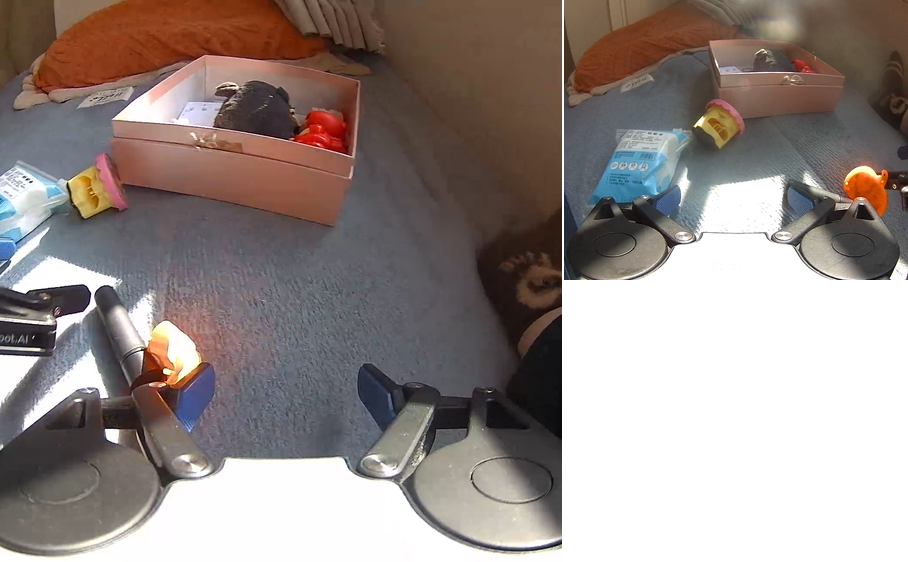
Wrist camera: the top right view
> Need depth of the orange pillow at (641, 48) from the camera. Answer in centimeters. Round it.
39 centimeters
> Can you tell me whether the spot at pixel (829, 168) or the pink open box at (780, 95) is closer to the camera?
the spot at pixel (829, 168)
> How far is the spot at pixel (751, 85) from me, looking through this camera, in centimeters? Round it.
20 centimeters
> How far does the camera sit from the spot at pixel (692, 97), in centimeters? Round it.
28 centimeters
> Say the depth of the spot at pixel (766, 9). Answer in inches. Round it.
20 inches
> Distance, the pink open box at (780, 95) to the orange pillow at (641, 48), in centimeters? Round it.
43 centimeters
